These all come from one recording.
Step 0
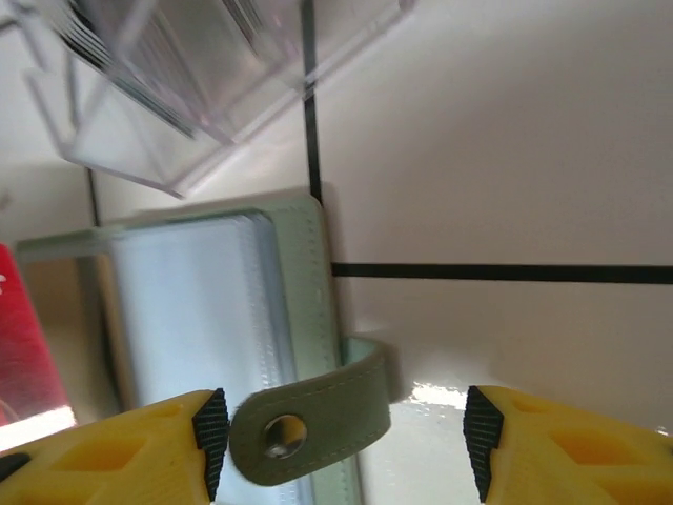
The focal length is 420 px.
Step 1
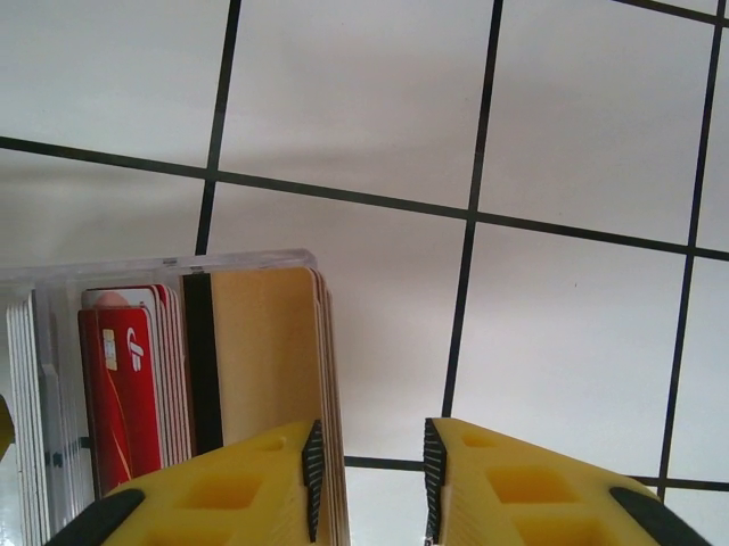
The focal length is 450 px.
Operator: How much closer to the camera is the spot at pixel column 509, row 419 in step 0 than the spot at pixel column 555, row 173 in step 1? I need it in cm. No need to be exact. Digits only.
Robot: 11
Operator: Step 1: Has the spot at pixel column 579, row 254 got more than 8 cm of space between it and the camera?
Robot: yes
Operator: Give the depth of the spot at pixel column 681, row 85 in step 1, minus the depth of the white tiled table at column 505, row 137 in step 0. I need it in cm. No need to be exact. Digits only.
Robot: 10
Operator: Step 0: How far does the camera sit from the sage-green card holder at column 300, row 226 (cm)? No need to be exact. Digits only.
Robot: 12
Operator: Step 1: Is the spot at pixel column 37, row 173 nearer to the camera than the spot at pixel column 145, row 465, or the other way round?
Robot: spot at pixel column 145, row 465
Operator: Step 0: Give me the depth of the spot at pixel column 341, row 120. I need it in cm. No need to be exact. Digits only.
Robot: 11
